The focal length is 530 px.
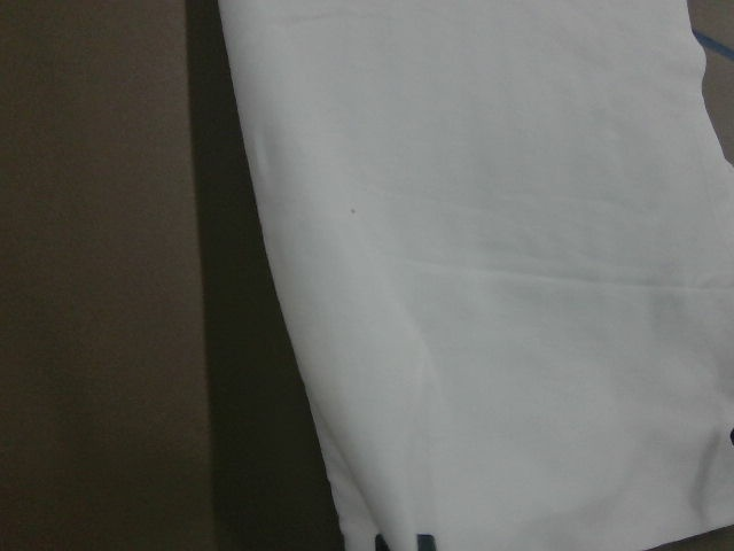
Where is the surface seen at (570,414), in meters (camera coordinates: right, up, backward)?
(0.090, -0.061, -0.237)

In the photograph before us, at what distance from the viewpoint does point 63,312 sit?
143 millimetres

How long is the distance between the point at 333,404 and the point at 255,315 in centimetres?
3.8

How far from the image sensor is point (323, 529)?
16.9 centimetres

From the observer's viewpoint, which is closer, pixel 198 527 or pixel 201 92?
pixel 198 527

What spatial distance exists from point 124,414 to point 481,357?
13.3 centimetres

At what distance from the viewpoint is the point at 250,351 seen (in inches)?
6.58

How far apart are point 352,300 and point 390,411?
1.46 inches

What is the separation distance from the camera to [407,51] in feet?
0.74

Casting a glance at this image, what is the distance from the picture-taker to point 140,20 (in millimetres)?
169

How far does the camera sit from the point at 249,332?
0.17 m

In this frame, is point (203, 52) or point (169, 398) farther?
point (203, 52)

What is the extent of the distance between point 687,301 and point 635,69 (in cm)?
14.1

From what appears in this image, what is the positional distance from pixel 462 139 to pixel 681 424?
191mm

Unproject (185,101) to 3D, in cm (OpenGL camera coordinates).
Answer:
(-5.9, 5.7, -17.1)

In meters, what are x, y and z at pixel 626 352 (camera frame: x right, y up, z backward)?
(0.130, -0.037, -0.267)

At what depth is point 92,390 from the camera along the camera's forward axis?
143mm

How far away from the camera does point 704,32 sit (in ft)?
1.28

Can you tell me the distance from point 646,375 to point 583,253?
0.238 ft

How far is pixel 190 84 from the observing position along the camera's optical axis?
0.569ft
